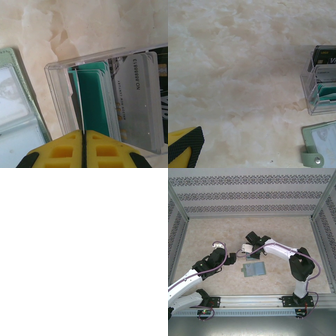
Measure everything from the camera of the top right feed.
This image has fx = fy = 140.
Q: The card holder at column 324, row 138: left or right of the hand?
A: right
Q: Along the gripper's forward direction, how far do the fingertips have left to the card holder at column 324, row 138, in inches?
A: 5.1
